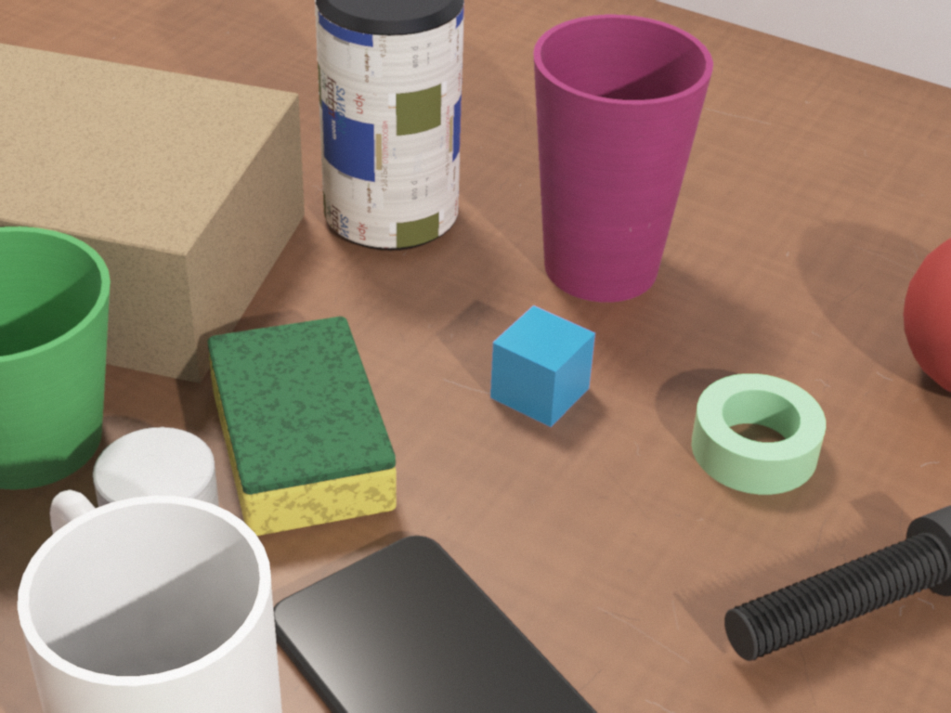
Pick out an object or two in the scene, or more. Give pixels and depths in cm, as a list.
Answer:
- bolt (846, 590): 54.1 cm
- cup (614, 147): 63.5 cm

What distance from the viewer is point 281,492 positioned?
57.0 cm

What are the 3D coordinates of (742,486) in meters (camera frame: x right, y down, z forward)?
(0.107, 0.052, 0.608)

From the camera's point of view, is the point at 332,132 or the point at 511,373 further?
the point at 332,132

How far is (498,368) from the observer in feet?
2.081

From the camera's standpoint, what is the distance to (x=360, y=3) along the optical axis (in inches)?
25.89

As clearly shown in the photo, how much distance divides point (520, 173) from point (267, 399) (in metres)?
0.238

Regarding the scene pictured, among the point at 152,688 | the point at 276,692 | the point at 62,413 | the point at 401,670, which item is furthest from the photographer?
the point at 62,413

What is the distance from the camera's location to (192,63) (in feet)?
2.803

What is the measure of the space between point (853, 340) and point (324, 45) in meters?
0.271

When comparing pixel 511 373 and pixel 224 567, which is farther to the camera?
pixel 511 373

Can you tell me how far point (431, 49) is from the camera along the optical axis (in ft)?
2.157

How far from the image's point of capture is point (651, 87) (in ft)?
2.258

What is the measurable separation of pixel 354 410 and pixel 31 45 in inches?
15.45

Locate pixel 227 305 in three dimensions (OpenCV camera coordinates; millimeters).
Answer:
(-108, -22, 663)

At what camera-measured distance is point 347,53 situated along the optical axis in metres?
0.657

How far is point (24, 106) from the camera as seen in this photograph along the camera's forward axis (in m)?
0.684

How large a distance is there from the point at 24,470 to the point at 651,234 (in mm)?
287
